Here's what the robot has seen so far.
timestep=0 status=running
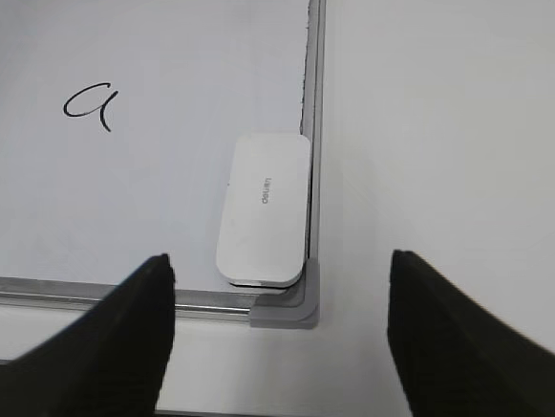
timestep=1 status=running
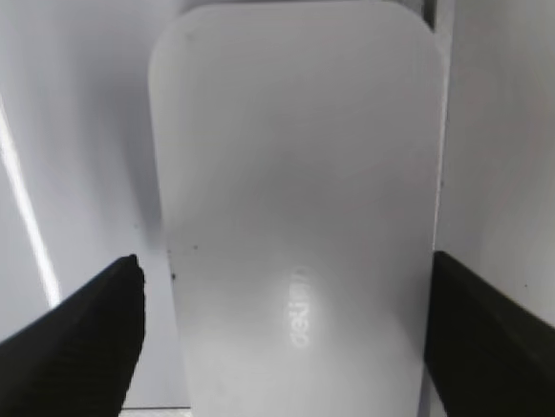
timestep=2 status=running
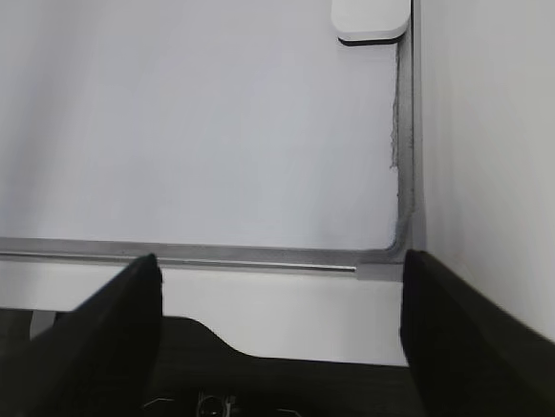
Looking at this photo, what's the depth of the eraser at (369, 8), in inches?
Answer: 14.4 inches
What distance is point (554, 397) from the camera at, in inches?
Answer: 2.5 inches
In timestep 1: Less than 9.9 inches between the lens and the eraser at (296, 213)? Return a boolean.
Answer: true
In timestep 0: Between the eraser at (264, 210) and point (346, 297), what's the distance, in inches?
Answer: 3.5 inches
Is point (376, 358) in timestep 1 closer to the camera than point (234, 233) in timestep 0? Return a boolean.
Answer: true
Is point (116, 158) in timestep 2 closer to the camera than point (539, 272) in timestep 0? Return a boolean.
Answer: false
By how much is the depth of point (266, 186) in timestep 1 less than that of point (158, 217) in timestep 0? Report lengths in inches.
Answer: 10.8 inches
